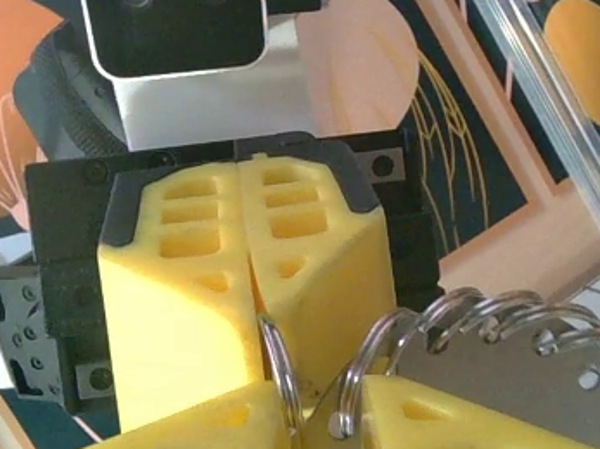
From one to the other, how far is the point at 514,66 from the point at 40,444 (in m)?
0.72

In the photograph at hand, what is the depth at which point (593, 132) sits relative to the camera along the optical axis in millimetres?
842

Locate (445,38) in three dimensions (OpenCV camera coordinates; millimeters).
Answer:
(183, -234, 839)

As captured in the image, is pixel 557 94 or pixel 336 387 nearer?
pixel 336 387

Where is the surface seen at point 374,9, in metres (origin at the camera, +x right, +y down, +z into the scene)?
(0.092, -0.265, 0.822)

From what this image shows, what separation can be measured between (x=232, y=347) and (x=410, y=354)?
3.5cm

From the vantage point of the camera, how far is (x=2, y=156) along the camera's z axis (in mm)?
766

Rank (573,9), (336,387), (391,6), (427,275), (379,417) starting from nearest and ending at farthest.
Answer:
(379,417)
(336,387)
(427,275)
(573,9)
(391,6)

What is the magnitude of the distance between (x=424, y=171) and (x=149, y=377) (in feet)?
2.51

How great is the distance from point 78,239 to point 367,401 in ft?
0.34

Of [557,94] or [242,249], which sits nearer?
[242,249]

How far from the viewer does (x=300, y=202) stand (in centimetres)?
13.6

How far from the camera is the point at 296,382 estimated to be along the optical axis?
0.10 meters

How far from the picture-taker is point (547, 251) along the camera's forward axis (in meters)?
0.89

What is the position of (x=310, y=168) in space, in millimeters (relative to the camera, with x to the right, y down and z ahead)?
(2, -12, 145)

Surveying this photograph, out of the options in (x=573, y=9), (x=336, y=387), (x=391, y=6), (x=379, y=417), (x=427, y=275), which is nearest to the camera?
(x=379, y=417)

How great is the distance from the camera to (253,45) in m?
0.17

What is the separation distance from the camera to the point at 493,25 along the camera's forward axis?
0.84 m

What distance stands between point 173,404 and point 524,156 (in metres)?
0.83

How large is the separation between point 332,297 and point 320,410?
17 millimetres

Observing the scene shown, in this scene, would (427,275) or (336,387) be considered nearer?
(336,387)

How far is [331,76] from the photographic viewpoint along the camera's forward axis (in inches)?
32.33

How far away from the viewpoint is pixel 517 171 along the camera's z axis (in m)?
0.87
